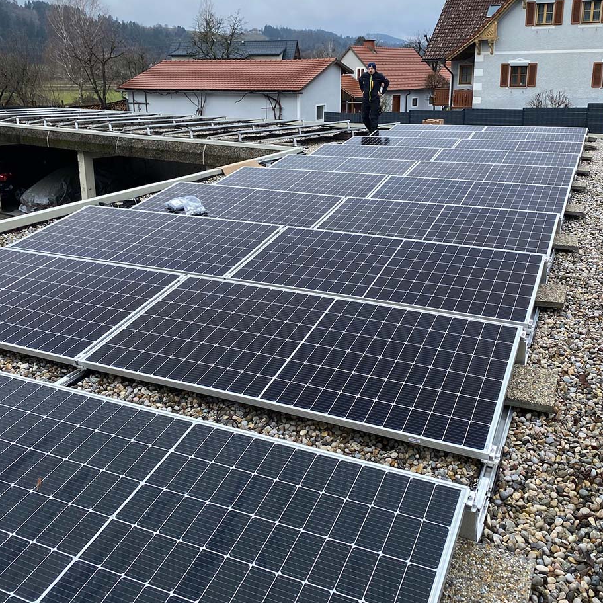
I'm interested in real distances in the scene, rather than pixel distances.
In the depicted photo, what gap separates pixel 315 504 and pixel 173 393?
2809 mm

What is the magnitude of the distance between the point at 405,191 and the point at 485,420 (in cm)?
924

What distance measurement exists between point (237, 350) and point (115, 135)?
66.5 feet

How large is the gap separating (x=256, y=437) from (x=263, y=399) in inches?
31.9

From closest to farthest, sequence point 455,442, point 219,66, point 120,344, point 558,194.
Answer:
1. point 455,442
2. point 120,344
3. point 558,194
4. point 219,66

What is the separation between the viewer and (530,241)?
10.5 meters

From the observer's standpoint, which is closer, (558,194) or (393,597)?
(393,597)

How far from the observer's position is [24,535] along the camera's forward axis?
15.5 ft

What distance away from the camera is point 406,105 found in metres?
55.3

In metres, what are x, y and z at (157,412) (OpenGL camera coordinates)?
(-1.44, -1.12, -6.18)

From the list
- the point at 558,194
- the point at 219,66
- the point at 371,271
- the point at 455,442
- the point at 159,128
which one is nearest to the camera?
the point at 455,442

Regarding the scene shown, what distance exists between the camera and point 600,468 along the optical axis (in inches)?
240

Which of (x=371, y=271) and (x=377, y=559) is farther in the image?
(x=371, y=271)

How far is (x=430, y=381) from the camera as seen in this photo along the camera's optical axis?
21.5 ft

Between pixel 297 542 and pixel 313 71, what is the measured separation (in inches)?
1741

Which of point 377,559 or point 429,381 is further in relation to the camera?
point 429,381

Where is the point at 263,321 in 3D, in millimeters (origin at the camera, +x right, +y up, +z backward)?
(-487, -258, -7875)

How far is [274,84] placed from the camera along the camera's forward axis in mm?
43906

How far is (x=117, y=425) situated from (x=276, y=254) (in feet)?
15.5

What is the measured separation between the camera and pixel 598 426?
264 inches

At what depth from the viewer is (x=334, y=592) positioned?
424 cm

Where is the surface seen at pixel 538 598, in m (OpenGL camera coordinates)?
(1.88, -2.35, -4.89)

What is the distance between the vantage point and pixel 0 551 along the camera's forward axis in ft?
15.1
